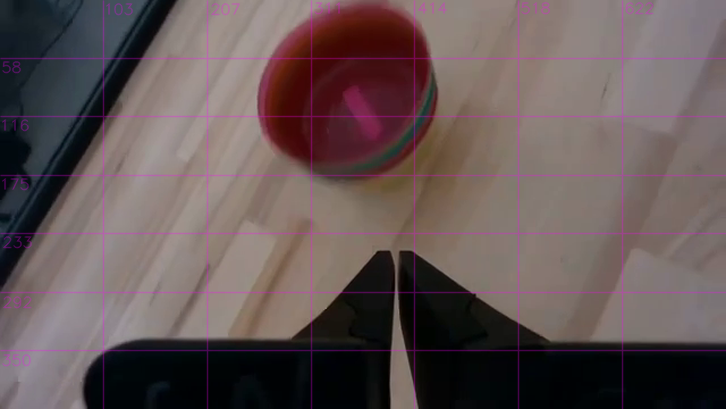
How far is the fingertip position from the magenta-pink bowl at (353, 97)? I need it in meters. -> 0.201 m
